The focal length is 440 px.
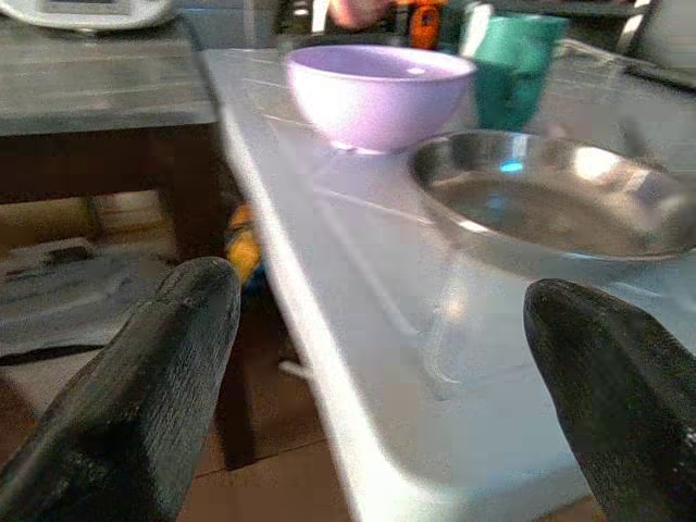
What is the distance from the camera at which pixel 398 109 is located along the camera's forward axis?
0.294m

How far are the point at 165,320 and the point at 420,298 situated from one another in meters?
0.144

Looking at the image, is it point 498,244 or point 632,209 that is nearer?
point 498,244

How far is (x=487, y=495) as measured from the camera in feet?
0.421

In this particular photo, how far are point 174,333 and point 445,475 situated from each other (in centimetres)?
9.8

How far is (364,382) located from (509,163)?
21.1cm

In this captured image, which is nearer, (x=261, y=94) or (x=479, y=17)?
(x=479, y=17)

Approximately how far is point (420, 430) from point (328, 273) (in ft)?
0.301

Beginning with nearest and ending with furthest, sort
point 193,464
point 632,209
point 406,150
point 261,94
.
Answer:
point 193,464
point 632,209
point 406,150
point 261,94

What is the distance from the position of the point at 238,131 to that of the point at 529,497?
1.123ft

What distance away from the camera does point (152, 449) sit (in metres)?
0.061

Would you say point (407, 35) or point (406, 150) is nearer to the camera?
point (406, 150)

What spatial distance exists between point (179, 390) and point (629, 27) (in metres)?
1.137

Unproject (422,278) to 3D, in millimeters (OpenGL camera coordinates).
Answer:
(33, -9, -213)

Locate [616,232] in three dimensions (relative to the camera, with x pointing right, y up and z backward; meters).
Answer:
(0.156, 0.017, -0.262)

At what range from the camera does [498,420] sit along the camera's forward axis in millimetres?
148

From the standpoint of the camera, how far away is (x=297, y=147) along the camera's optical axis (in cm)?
35.0

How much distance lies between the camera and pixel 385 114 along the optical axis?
296 millimetres

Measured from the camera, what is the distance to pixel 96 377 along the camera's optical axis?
6.0 centimetres

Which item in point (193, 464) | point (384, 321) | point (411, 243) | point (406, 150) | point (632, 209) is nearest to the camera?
point (193, 464)

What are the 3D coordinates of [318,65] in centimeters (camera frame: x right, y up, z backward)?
(-3.0, 16.3, -36.7)

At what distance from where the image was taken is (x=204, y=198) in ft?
1.604

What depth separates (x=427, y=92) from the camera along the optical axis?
28.9 centimetres
